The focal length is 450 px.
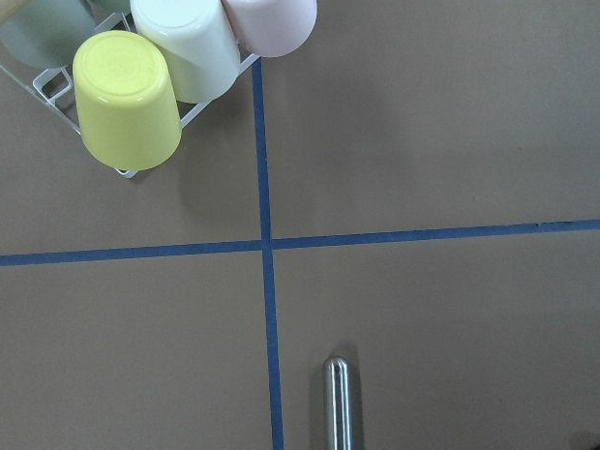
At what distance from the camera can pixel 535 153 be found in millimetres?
450

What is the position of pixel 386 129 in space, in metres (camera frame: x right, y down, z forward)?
(0.086, -0.095, 0.448)

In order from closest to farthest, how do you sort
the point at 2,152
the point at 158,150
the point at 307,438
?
the point at 158,150, the point at 307,438, the point at 2,152

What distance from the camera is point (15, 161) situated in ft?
1.412

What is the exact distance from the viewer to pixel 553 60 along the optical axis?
46.6 cm

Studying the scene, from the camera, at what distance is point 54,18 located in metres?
0.337

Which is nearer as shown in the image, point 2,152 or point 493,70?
point 2,152

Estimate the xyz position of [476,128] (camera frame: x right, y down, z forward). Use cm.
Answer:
(17.7, -9.7, 45.2)

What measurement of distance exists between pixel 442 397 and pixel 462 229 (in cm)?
15.7

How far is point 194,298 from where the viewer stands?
417 millimetres

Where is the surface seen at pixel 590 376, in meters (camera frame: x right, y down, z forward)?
(0.272, 0.142, 0.419)

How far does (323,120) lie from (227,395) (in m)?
0.276

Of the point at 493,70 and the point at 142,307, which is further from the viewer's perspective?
the point at 493,70

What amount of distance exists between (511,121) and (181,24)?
0.332 m

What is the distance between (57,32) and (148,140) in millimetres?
121

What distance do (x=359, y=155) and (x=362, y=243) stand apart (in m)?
0.087

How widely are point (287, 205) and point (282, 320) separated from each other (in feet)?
0.357

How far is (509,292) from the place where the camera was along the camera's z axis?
428 millimetres

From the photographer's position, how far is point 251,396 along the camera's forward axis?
1.332ft

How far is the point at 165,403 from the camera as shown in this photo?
403mm

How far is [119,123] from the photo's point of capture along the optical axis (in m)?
0.298

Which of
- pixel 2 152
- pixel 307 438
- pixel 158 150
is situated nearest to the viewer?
pixel 158 150
